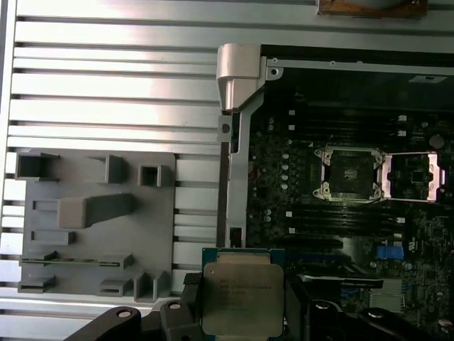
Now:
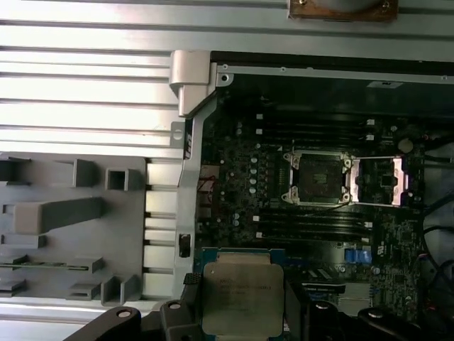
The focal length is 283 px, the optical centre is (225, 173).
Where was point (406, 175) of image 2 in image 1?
[442, 171]
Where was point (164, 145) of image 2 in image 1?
[193, 142]
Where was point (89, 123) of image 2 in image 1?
[118, 120]
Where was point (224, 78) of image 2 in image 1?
[274, 72]
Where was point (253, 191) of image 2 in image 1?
[285, 187]
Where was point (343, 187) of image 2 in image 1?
[374, 183]
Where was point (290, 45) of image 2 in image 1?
[319, 42]
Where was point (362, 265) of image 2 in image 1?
[394, 261]
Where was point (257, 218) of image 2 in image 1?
[290, 214]
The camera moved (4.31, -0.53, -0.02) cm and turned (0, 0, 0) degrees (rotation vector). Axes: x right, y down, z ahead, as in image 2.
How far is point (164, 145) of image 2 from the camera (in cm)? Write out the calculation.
In image 1: (193, 142)
Lens distortion: small
With the camera's turn undone = (193, 142) rotated by (0, 0, 0) degrees = (193, 142)
Disparity in x = 193 - 164 = 29 px
Pixels from centre = 193 - 225 = -32 px
Depth = (focal length * move right - pixels from centre * move ahead) / disparity = (283 * 4.31 - (-32) * (-0.02)) / 29 = (1219.73 - 0.64) / 29 = 1219.09 / 29 = 42.0 cm
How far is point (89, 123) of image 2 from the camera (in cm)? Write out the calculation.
In image 1: (118, 120)
Lens distortion: small
With the camera's turn undone = (118, 120) rotated by (0, 0, 0) degrees = (118, 120)
Disparity in x = 118 - 89 = 29 px
Pixels from centre = 118 - 225 = -107 px
Depth = (focal length * move right - pixels from centre * move ahead) / disparity = (283 * 4.31 - (-107) * (-0.02)) / 29 = (1219.73 - 2.14) / 29 = 1217.59 / 29 = 42.0 cm
